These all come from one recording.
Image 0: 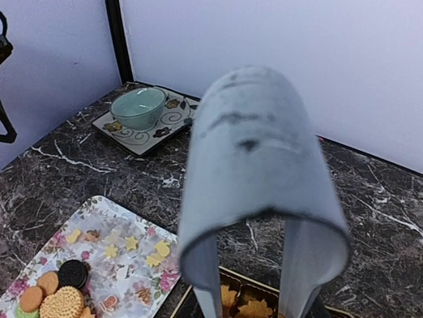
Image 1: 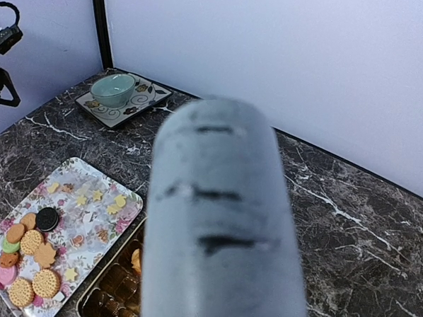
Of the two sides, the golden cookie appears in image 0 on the left.
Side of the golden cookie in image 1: left.
